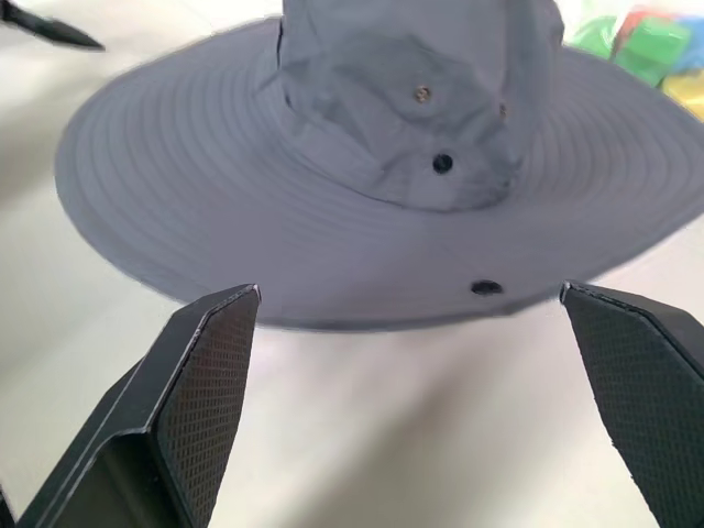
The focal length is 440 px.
[request] Kindly provide the distance between pixel x=207, y=172 and pixel x=633, y=330. Use millimetres.
[reply] 162 mm.
[request] Kindly provide the distance between pixel x=590, y=290 and pixel x=96, y=470. Use millimetres.
[reply] 92 mm.
[request] Kindly provide the distance between pixel x=231, y=114 and pixel x=625, y=327. Use millimetres.
[reply] 191 mm.
